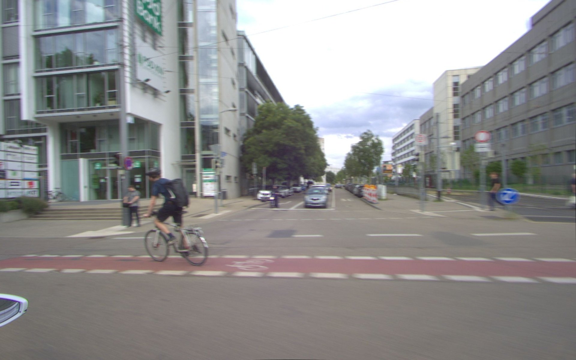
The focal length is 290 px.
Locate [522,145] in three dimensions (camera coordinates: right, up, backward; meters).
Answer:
(34.90, 5.80, -43.93)

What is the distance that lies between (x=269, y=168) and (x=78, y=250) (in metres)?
27.2

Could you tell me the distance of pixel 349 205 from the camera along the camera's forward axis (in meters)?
23.9

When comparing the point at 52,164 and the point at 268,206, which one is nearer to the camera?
the point at 268,206

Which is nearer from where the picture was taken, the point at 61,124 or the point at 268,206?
the point at 268,206

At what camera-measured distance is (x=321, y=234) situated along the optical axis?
939 cm

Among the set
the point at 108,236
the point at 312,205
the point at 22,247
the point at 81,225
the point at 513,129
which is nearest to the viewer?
the point at 22,247

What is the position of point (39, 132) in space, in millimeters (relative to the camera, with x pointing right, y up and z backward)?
(-22272, 4567, -26372)

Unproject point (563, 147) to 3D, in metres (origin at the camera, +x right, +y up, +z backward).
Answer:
(33.59, 4.51, -36.01)

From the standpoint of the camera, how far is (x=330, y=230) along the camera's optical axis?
10162 millimetres

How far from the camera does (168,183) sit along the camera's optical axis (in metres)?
5.78

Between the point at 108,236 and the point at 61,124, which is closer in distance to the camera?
the point at 108,236

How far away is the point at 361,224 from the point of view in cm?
1134

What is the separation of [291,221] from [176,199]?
7.93 m

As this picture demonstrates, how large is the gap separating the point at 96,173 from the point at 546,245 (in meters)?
30.2

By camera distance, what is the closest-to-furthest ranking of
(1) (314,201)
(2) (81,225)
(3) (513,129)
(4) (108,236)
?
(4) (108,236) < (2) (81,225) < (1) (314,201) < (3) (513,129)

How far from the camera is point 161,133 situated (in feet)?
86.0

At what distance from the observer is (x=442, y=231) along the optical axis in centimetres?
930

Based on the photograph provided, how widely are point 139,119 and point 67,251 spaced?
19998 mm

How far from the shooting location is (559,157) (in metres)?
36.9

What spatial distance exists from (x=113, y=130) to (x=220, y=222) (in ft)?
59.3

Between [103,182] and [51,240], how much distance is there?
1935 cm

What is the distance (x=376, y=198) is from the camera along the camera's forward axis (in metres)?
24.3
